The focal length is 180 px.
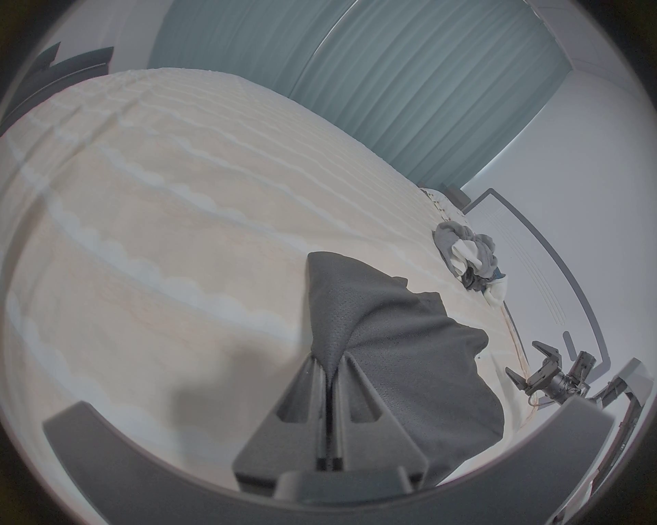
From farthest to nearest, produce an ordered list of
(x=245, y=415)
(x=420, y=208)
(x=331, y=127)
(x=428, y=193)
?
(x=428, y=193)
(x=331, y=127)
(x=420, y=208)
(x=245, y=415)

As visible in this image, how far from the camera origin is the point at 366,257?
0.684 feet

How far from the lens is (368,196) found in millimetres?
359

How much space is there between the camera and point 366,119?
1.13m

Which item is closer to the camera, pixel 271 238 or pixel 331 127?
pixel 271 238

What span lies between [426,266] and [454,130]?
1.59m

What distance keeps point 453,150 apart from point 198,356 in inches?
75.55

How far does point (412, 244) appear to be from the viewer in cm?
33.0

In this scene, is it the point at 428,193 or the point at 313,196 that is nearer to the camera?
the point at 313,196

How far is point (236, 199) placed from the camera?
14.8 centimetres

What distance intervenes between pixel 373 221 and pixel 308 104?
1423 millimetres

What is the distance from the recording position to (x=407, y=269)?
254 millimetres

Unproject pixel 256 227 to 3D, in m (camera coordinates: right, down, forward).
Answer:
(-0.060, -0.030, 0.143)

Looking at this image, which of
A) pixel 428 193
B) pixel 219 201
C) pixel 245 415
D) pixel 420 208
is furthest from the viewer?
pixel 428 193

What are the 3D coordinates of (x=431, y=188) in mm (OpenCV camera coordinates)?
(1013, -734, 1510)

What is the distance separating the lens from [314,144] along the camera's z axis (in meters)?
0.39

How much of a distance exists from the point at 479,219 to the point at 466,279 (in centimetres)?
109.6

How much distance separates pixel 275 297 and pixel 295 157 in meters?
0.26

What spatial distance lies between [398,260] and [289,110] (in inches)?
27.67

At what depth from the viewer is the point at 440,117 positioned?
1.00 metres

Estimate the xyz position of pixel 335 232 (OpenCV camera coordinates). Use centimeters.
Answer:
(0.9, -3.5, 20.3)

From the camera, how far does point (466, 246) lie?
0.41 m

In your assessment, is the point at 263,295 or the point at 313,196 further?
the point at 313,196
